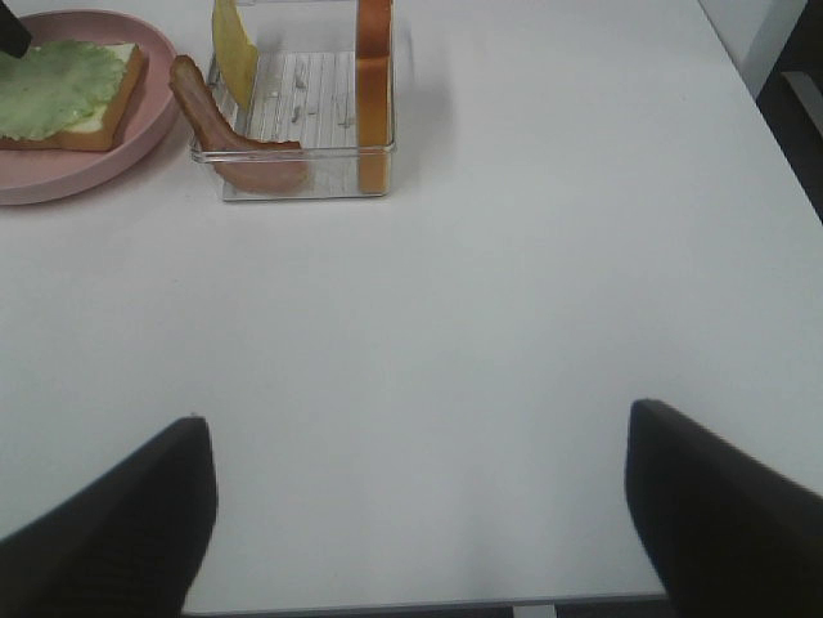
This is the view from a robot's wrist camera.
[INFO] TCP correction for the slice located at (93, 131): Left 8.6 in / up 0.4 in.
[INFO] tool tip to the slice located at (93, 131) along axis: 14.7 in.
